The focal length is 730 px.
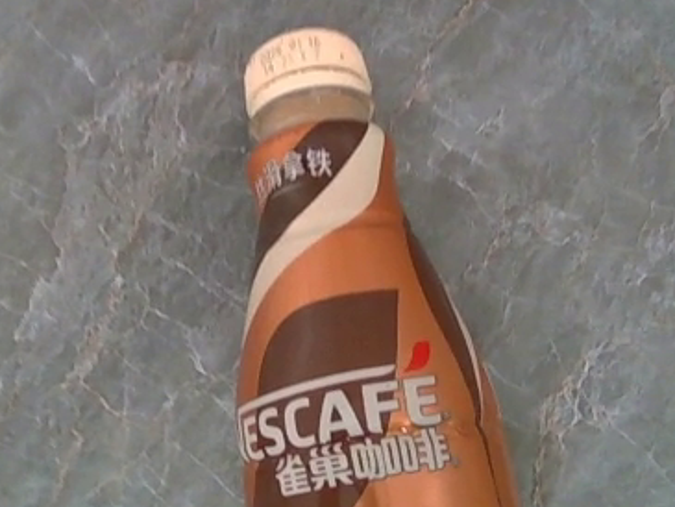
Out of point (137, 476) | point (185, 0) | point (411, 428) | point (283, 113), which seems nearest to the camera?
point (411, 428)

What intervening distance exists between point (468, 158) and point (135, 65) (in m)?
0.10

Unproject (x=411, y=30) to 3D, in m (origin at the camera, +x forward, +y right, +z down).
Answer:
(0.208, 0.020, -0.063)

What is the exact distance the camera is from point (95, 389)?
201mm

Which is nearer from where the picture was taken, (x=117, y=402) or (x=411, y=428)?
(x=411, y=428)

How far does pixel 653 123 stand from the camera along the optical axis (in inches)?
7.73

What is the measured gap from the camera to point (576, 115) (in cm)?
19.9

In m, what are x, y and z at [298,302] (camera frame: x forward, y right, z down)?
(0.151, -0.008, 0.010)

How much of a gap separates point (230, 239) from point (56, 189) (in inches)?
2.26

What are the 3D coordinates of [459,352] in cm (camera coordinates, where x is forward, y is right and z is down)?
(15.3, 2.5, 2.1)

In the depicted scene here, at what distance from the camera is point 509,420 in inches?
7.39

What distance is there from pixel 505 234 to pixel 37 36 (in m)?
0.15

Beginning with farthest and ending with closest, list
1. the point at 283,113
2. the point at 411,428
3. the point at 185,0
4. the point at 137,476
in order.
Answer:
the point at 185,0 > the point at 137,476 > the point at 283,113 > the point at 411,428

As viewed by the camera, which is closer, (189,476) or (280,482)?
(280,482)

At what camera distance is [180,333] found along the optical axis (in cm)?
20.1

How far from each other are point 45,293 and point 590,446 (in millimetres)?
156

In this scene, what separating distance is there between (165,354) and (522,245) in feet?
0.33

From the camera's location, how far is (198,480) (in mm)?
194

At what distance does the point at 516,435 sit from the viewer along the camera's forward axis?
0.19m

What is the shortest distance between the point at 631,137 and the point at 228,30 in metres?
0.12

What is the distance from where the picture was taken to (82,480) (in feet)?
0.65

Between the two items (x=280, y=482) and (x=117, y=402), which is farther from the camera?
(x=117, y=402)

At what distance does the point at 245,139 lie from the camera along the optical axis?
8.22 inches
